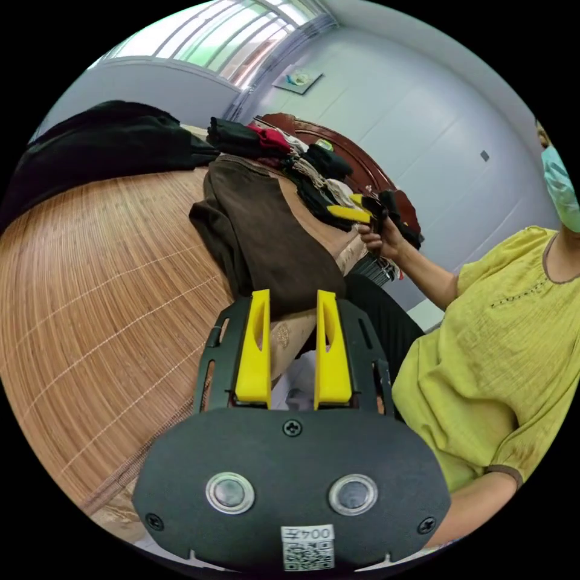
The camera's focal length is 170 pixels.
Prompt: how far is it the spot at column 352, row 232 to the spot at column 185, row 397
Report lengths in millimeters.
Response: About 1283 mm

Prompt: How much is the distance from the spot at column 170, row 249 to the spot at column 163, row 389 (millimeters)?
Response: About 205 mm

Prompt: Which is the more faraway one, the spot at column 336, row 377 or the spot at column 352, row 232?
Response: The spot at column 352, row 232

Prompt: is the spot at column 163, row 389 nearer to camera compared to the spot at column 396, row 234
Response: Yes

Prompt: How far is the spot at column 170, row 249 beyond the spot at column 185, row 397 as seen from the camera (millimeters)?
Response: About 91 mm

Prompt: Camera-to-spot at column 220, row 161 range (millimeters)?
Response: About 392 mm

